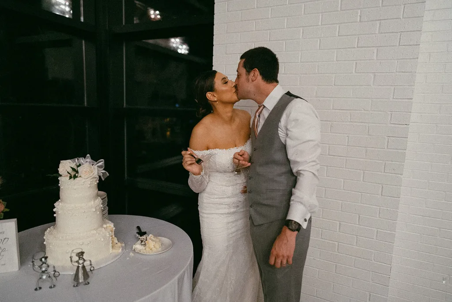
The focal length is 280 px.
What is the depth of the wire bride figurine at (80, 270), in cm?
121.8
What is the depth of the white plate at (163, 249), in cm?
156.2
